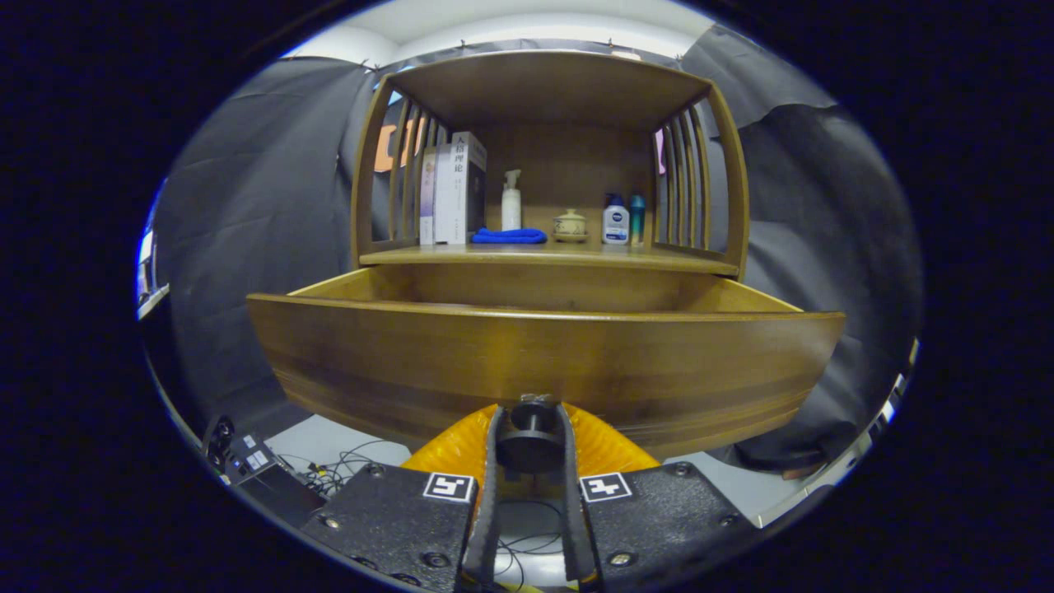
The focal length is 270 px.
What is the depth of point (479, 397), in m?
0.140
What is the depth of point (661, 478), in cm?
5.3
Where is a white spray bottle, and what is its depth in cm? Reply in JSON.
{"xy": [512, 202], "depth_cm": 56.5}
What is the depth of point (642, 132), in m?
0.517
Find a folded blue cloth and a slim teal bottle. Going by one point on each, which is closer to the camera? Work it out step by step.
Folded blue cloth: at (508, 236), depth ≈ 49.5 cm
Slim teal bottle: at (638, 217), depth ≈ 58.2 cm
Depths: 49.5 < 58.2
Closer to the camera: folded blue cloth
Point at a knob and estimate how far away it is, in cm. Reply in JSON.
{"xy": [531, 441], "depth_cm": 9.8}
